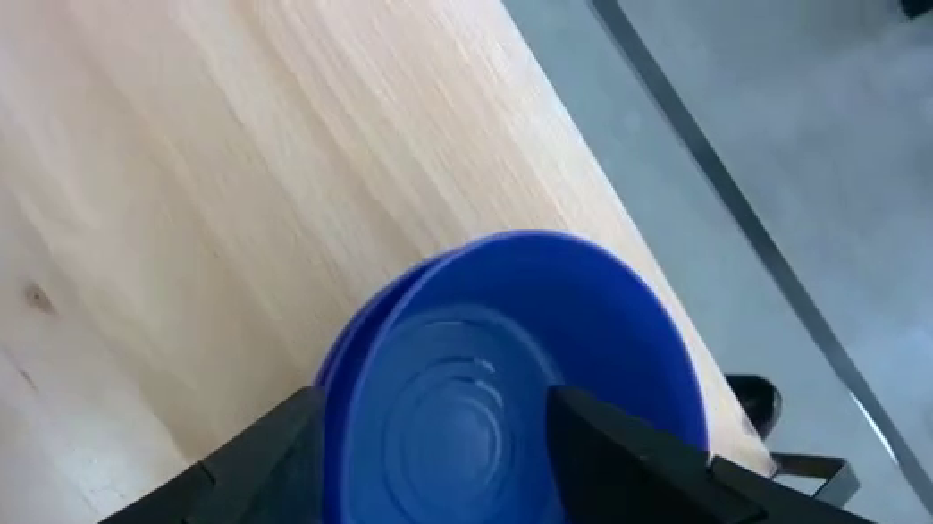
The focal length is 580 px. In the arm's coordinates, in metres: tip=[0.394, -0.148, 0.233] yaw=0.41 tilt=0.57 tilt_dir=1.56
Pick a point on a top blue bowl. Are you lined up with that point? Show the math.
Top blue bowl: at (526, 315)
Going straight down, the gripper lands at: (372, 418)
Error right in the image: about 0.050 m
Error up in the image: about 0.033 m
Image right, in the arm's axes = (cos(yaw), sin(yaw)) = (cos(0.41), sin(0.41)) = (0.917, 0.399)
Image up, in the arm's axes = (-sin(yaw), cos(yaw)) = (-0.399, 0.917)
Move = error right * image right + error up * image up = 0.050 * (0.917, 0.399) + 0.033 * (-0.399, 0.917) = (0.033, 0.050) m
New position = tip + move = (0.394, -0.148) + (0.033, 0.050) = (0.427, -0.098) m
Distance to move = sqrt(0.033^2 + 0.050^2) = 0.060 m
Lined up (within 0.02 m)? 0.060 >= 0.02, so no
